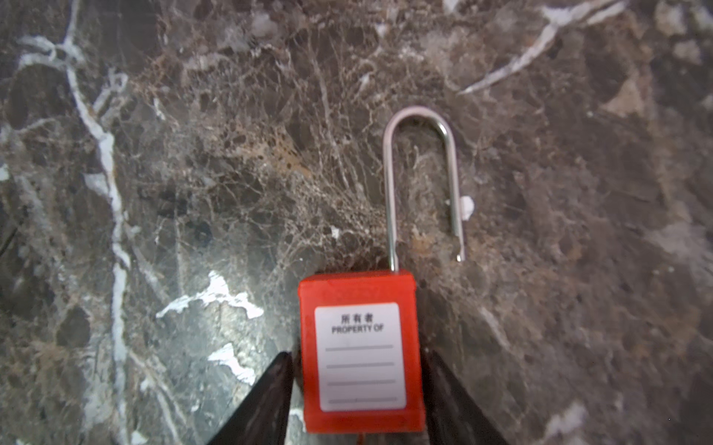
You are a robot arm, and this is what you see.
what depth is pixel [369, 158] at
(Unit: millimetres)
103 millimetres
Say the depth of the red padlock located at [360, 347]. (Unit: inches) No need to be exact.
3 inches
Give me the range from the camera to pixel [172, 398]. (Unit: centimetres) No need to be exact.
10 centimetres
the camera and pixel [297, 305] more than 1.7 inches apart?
Yep
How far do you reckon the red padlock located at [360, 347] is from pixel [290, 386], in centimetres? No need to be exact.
3 centimetres
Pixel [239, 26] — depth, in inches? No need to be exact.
4 inches
